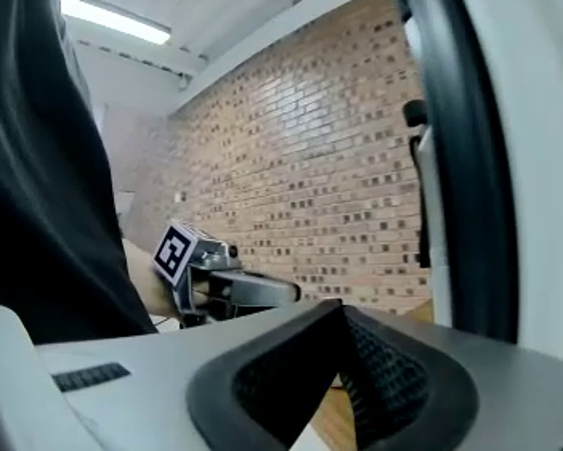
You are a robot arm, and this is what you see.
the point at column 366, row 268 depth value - 132.5 cm
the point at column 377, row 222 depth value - 124.2 cm
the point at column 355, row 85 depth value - 120.6 cm
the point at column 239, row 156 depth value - 197.0 cm
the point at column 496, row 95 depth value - 5.0 cm
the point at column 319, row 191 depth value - 147.6 cm
